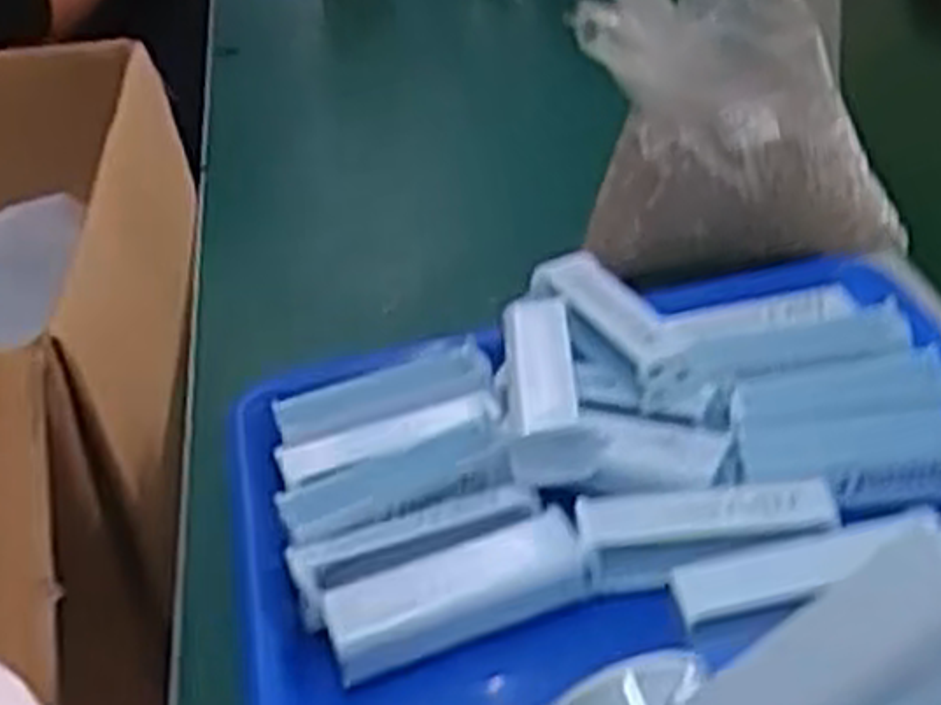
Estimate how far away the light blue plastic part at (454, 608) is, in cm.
54.2
